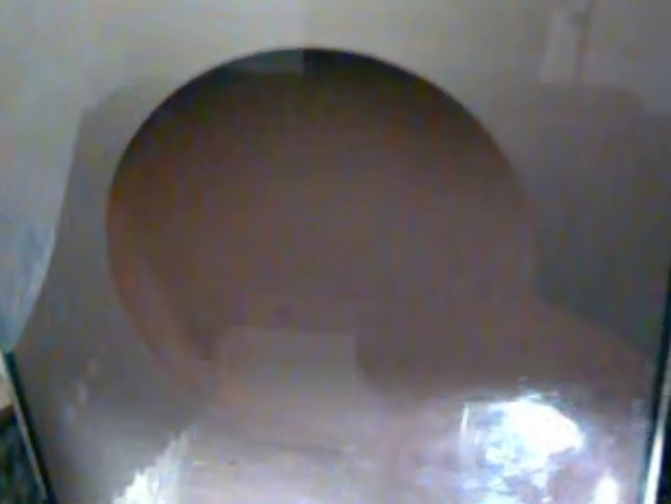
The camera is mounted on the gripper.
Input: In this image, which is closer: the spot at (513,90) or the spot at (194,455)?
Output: the spot at (513,90)
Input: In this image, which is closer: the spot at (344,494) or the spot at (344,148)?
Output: the spot at (344,148)
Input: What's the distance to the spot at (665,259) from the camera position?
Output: roughly 0.075 m
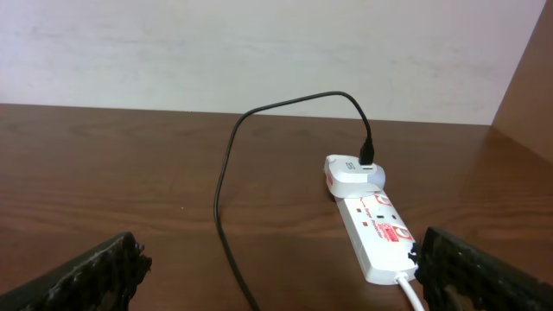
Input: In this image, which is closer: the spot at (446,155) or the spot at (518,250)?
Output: the spot at (518,250)
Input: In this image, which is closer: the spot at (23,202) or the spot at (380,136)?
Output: the spot at (23,202)
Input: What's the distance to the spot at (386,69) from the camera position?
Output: roughly 0.579 m
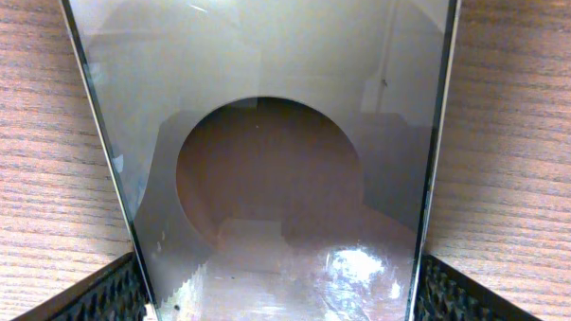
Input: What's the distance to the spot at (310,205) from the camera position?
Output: roughly 0.077 m
